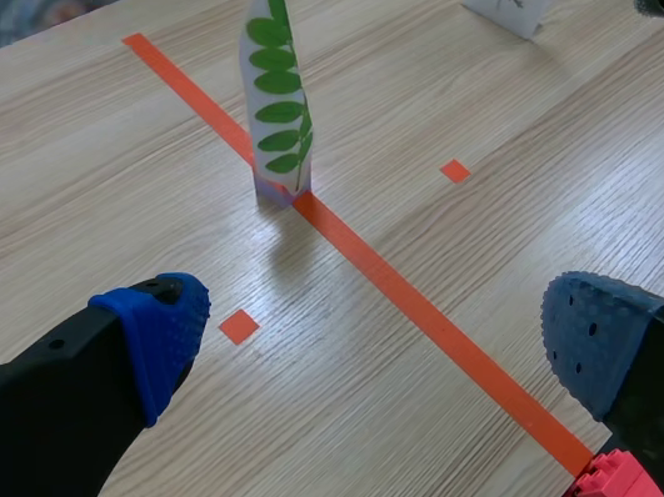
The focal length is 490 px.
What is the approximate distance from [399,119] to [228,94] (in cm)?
15.7

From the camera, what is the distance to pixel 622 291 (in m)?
0.091

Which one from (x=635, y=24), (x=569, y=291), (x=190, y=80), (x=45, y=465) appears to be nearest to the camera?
(x=45, y=465)

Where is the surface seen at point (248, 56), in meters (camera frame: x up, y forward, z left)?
(0.110, 0.288, 0.048)

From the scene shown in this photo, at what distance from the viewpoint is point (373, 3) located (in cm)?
53.8

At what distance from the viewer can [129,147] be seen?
41.6cm

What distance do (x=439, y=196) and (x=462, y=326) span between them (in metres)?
0.113

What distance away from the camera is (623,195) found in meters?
0.399

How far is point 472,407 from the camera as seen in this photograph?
0.992 ft

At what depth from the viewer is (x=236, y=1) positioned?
53.3 centimetres

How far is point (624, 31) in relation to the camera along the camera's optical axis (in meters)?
0.521

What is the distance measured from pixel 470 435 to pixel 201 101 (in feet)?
1.160

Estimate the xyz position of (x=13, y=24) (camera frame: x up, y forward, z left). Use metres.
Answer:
(0.265, 0.594, 0.377)

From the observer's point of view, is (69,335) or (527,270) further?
(527,270)

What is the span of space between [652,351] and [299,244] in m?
0.296

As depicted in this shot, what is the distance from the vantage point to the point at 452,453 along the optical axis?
28.7 cm

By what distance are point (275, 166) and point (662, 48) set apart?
436 millimetres

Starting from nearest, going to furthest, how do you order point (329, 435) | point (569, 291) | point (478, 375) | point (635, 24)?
point (569, 291)
point (329, 435)
point (478, 375)
point (635, 24)

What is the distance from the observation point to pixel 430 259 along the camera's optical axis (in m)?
0.362

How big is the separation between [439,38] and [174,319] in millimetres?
489

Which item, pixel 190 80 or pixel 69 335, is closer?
pixel 69 335

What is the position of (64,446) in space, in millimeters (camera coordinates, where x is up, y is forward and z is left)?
(-31, 74, 41)

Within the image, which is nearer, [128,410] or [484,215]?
[128,410]
